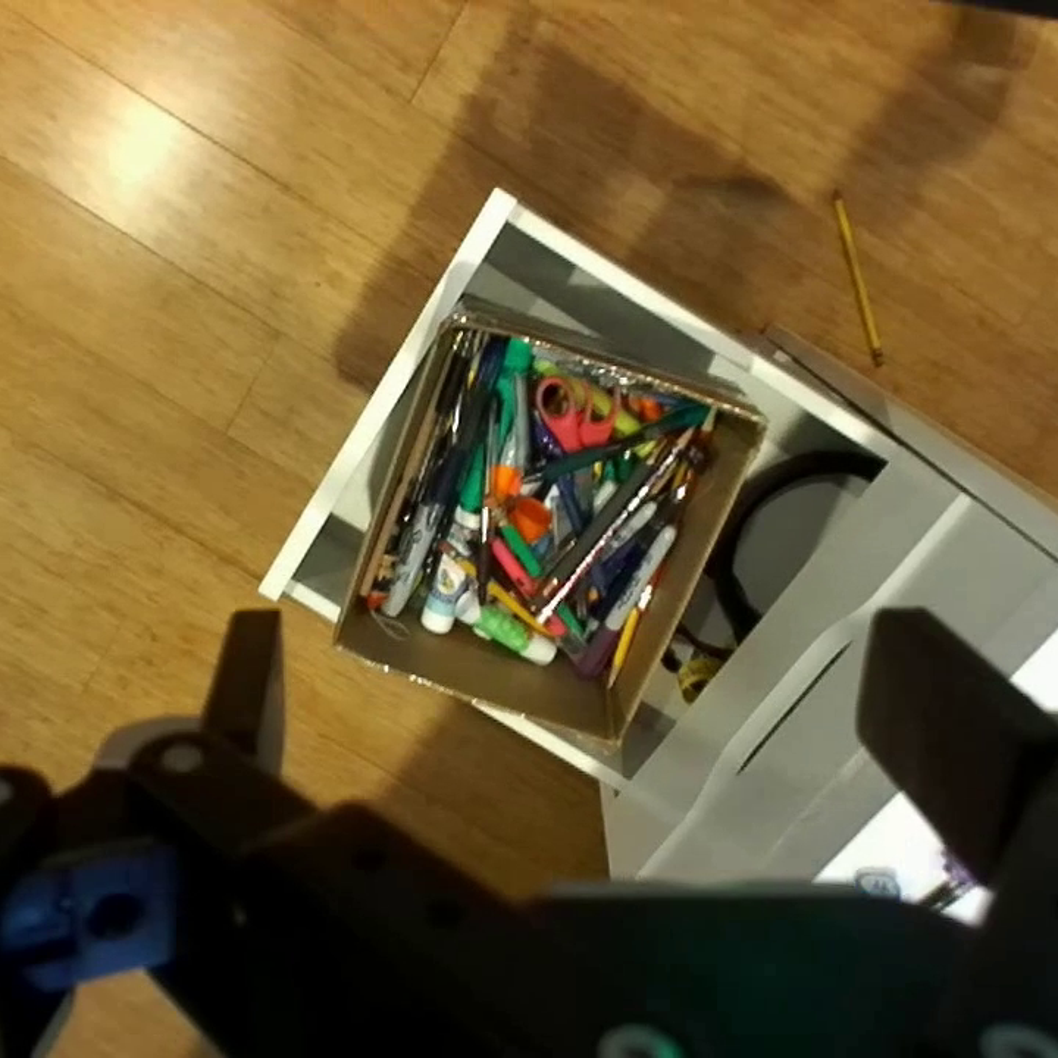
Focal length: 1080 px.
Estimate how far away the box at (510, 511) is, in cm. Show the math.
Real size ≈ 21.1 cm
Opposite edges: (389, 467), (697, 580)
Size in pixels = √((697 − 389)² + (580 − 467)²) = 328 px
Depth = focal length × real size ÷ size in pixels = 1080 × 21.1 ÷ 328 = 69.5 cm
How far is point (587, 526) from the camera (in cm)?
71.8
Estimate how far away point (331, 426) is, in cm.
127.2
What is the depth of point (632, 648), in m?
0.74
